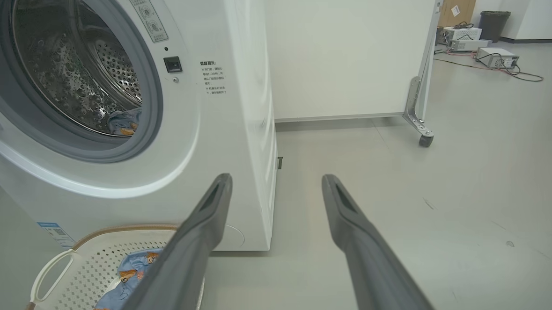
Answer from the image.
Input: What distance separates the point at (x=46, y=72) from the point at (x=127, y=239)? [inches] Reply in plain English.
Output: The point at (x=127, y=239) lies at a distance from the point at (x=46, y=72) of about 16.9 inches.
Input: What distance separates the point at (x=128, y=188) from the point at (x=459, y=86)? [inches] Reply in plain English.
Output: The point at (x=459, y=86) lies at a distance from the point at (x=128, y=188) of about 67.2 inches.
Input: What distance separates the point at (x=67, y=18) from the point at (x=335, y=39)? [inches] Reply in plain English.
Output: The point at (x=335, y=39) lies at a distance from the point at (x=67, y=18) of about 31.4 inches.
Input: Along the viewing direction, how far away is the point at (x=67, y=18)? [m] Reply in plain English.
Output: In this image, the depth of the point at (x=67, y=18) is roughly 0.535 metres.
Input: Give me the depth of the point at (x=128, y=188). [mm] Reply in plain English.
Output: The camera sees the point at (x=128, y=188) at a depth of 443 millimetres.
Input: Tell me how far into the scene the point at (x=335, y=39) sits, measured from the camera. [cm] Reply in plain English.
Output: Along the camera's viewing axis, the point at (x=335, y=39) is 83.7 centimetres out.
